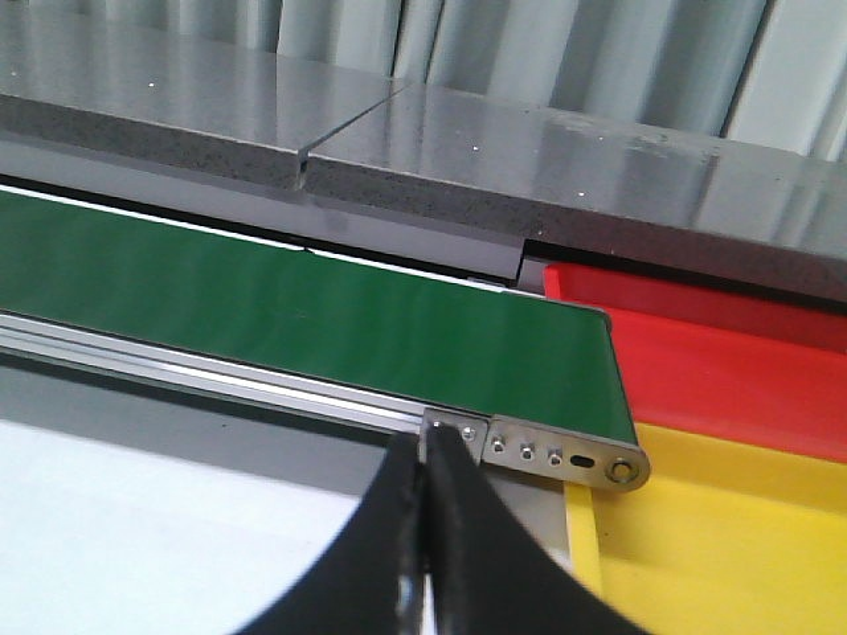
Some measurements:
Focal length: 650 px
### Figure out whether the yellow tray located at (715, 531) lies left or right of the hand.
Right.

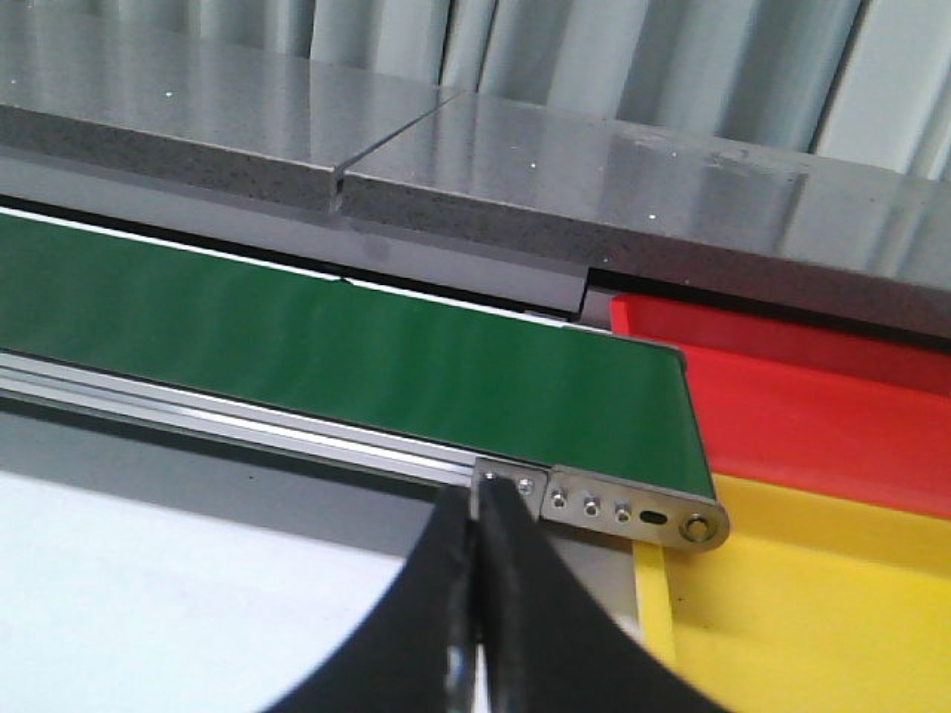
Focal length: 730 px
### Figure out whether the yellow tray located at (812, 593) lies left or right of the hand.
Right.

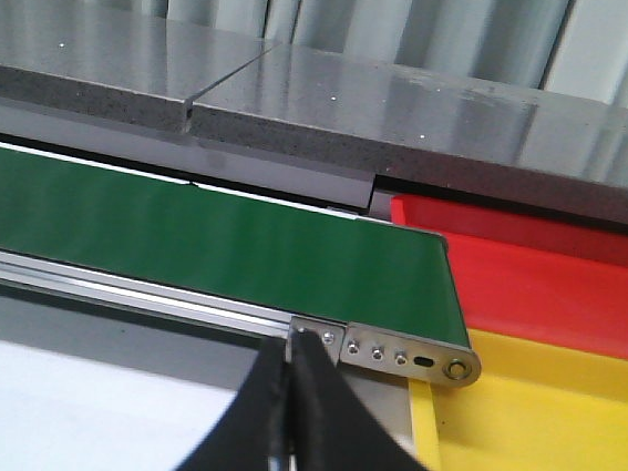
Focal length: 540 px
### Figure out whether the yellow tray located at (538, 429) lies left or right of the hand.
Right.

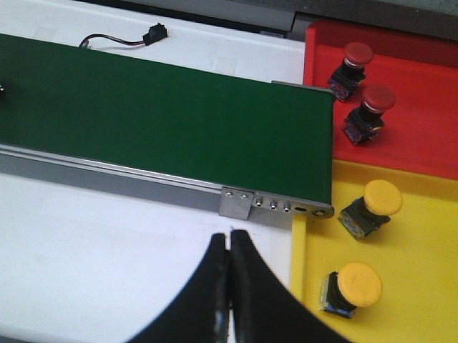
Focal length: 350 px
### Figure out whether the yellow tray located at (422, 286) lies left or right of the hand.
Right.

